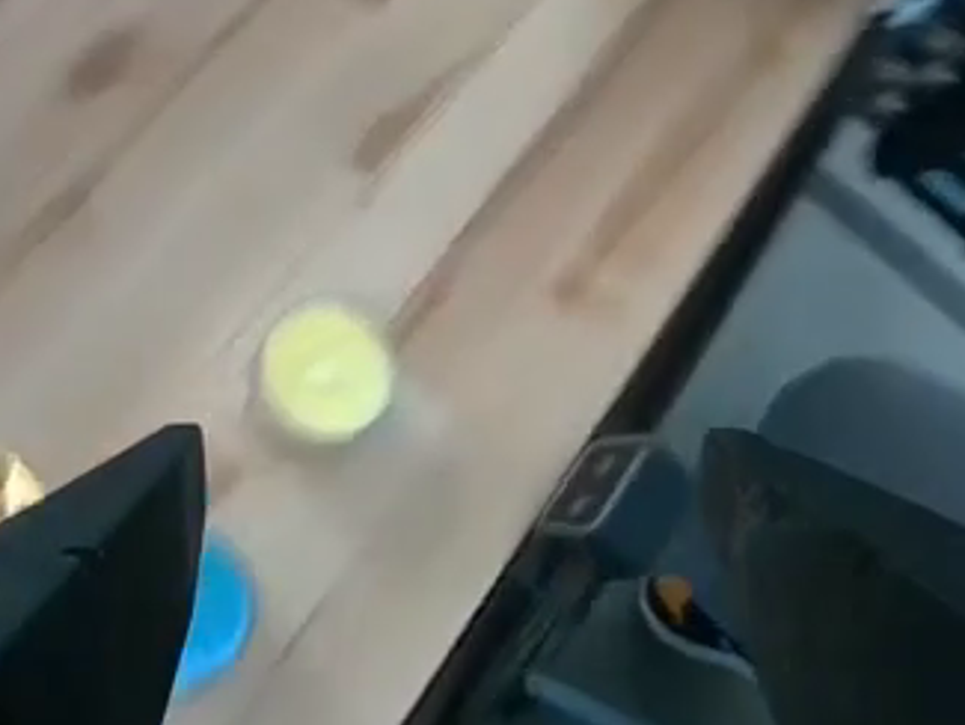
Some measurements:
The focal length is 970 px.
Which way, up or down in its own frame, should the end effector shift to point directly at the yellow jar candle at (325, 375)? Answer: Down.
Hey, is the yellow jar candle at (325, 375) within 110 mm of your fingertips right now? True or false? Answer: False.
